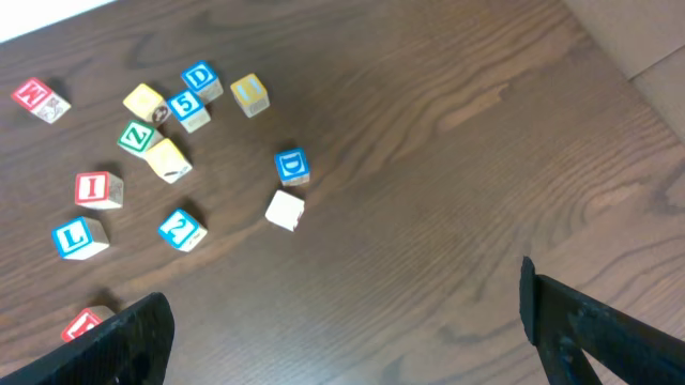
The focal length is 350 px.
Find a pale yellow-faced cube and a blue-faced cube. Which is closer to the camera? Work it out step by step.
Pale yellow-faced cube: pixel (250, 95), depth ≈ 39.0 cm
Blue-faced cube: pixel (182, 231), depth ≈ 33.7 cm
Depths: 33.7 < 39.0
Closer to the camera: blue-faced cube
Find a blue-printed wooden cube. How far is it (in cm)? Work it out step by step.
Position in the image: (291, 159)
Opposite edges: (287, 150), (298, 184)
Size in pixels = √((298 − 287)² + (184 − 150)²) = 36 px
Actual size ≈ 3.8 cm
Depth = focal length × actual size / size in pixels = 350 × 3.8 / 36 = 36.9 cm
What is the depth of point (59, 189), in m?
0.366
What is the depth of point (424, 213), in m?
0.401
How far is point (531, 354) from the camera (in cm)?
37.0
